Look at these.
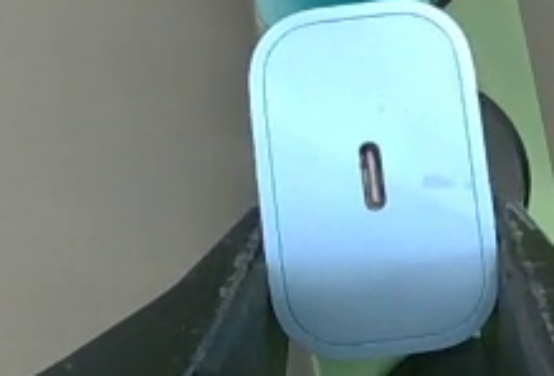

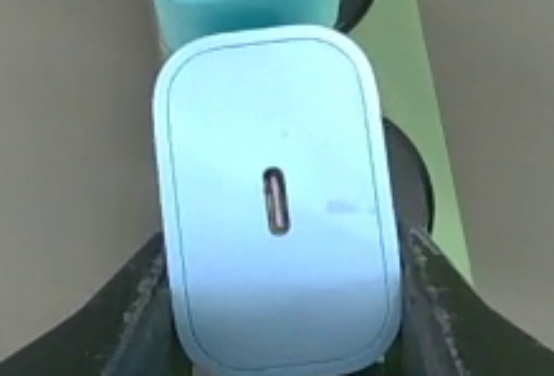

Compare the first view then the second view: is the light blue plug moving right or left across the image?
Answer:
Left.
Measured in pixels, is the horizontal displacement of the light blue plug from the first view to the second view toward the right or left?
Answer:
Left.
